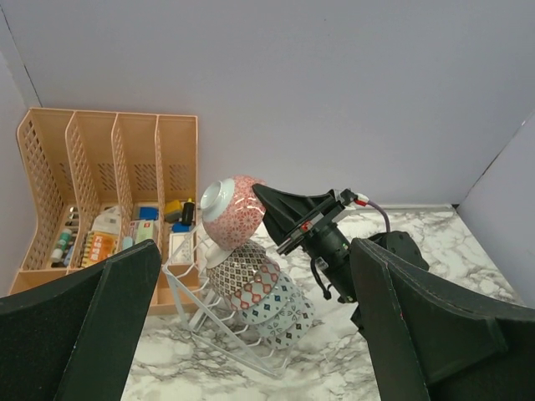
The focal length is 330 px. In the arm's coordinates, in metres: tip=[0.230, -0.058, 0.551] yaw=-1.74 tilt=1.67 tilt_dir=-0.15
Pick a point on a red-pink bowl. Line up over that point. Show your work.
Red-pink bowl: pixel (235, 213)
Going straight down, the gripper lands: below the image
Offset right in the image ≈ -0.008 m
Offset up in the image ≈ 0.208 m
Image right, in the arm's axes = (cos(yaw), sin(yaw)) = (cos(-1.74), sin(-1.74)) = (-0.168, -0.986)
Image up, in the arm's axes = (-sin(yaw), cos(yaw)) = (0.986, -0.168)
Move = offset right × image right + offset up × image up = -0.008 × (-0.168, -0.986) + 0.208 × (0.986, -0.168) = (0.206, -0.027) m
Goal = tip + move = (0.230, -0.058) + (0.206, -0.027) = (0.436, -0.085) m
Distance to move = √(0.206² + (-0.027)²) = 0.208 m
Lined up to begin with (within 0.02 m)? 0.208 ≥ 0.02, so no
